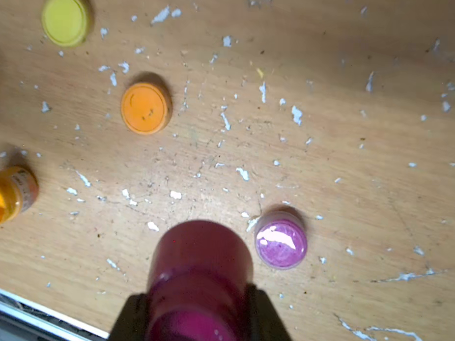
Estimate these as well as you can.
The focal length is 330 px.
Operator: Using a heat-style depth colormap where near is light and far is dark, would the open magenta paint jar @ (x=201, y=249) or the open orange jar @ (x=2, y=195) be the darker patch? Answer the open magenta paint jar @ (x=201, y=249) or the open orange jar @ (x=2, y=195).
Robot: The open orange jar.
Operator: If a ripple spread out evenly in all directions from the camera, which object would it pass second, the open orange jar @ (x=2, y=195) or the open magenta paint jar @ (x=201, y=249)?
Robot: The open orange jar.
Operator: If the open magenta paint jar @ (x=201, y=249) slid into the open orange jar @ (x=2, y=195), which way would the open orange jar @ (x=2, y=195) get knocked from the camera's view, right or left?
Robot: Left.
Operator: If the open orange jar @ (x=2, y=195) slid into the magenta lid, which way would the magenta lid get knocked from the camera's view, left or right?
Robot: Right.
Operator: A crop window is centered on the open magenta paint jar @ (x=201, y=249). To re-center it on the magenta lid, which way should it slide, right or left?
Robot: Right.
